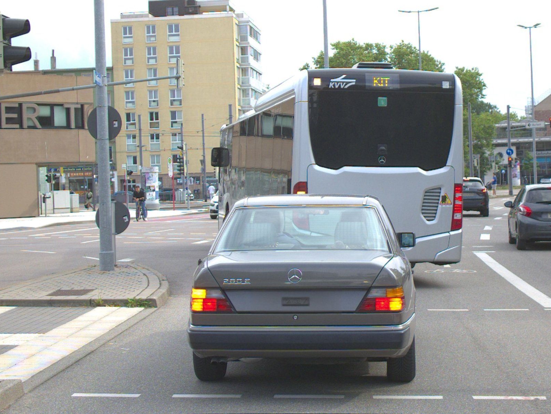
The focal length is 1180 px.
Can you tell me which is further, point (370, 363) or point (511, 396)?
point (511, 396)

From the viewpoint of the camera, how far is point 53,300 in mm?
14722

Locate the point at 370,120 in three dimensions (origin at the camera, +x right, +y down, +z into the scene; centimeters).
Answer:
(133, -121, 1667)

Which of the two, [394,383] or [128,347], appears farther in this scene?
[128,347]

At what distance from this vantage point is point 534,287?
57.1 ft

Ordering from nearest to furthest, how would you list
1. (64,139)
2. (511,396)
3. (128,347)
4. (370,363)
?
(370,363) < (511,396) < (128,347) < (64,139)

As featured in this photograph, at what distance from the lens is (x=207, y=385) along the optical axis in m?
8.64

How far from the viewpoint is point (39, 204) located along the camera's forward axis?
6249cm

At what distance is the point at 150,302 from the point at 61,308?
112 cm

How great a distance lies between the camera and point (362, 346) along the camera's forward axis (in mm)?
7762

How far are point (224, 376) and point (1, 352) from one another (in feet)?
12.0

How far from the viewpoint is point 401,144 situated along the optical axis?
54.7 feet

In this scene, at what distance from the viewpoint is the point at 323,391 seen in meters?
8.69

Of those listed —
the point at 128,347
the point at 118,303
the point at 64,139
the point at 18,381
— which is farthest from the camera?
the point at 64,139

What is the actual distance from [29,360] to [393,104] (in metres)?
7.80

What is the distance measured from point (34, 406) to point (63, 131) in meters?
56.2

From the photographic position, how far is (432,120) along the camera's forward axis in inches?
660

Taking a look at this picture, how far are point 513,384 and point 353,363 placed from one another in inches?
74.1

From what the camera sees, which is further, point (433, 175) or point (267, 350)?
point (433, 175)

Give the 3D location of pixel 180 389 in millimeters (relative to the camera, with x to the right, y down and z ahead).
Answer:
(-717, 1368, 8944)

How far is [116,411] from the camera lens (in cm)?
813

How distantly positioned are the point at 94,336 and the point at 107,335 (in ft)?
0.53

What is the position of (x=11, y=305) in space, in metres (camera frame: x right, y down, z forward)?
(-3.26, 1.21, 14.64)
